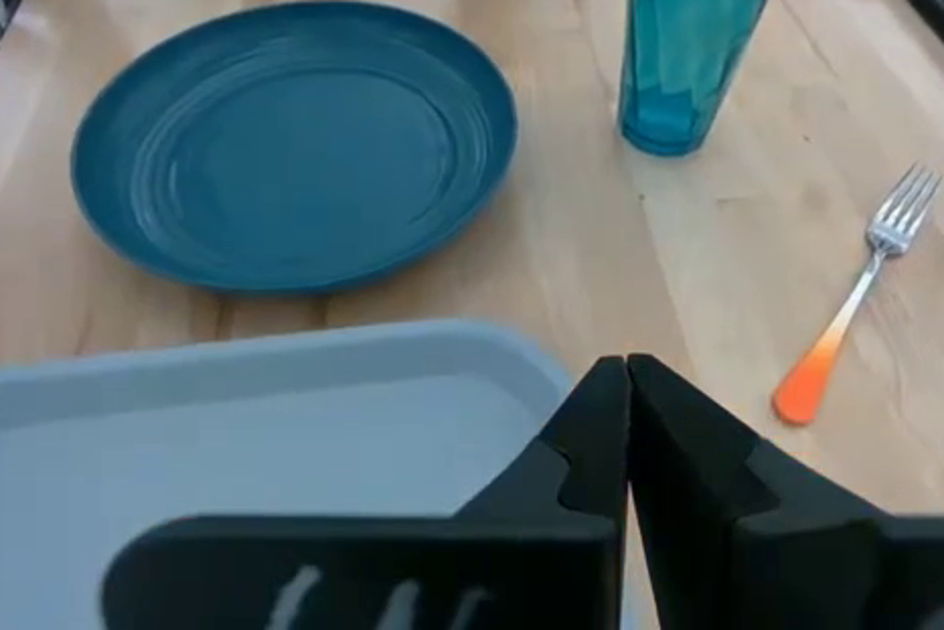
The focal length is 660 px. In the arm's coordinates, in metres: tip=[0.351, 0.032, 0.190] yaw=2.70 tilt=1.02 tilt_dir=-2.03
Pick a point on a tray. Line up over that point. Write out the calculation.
Tray: at (213, 410)
Spot straight below the gripper: (575, 614)
Error right in the picture: about -0.166 m
Error up in the picture: about 0.082 m
Picture right, in the arm's axes = (cos(yaw), sin(yaw)) = (cos(2.70), sin(2.70)) = (-0.904, 0.427)
Picture up, in the arm's axes = (-sin(yaw), cos(yaw)) = (-0.427, -0.904)
Move = error right * picture right + error up * picture up = -0.166 * (-0.904, 0.427) + 0.082 * (-0.427, -0.904) = (0.115, -0.145) m
Target = tip + move = (0.351, 0.032) + (0.115, -0.145) = (0.466, -0.113) m
Length of the move = sqrt(0.115^2 + (-0.145)^2) = 0.185 m
Already lined up (within 0.02 m)? 0.185 >= 0.02, so no
